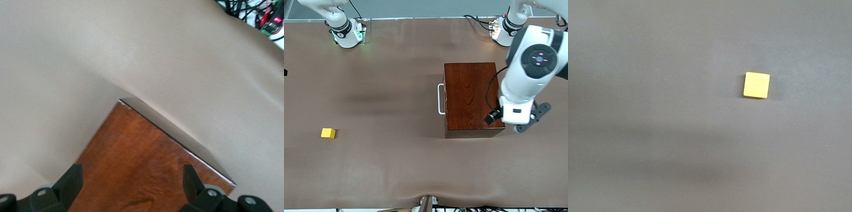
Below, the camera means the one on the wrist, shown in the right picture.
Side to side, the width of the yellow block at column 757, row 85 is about five centimetres.
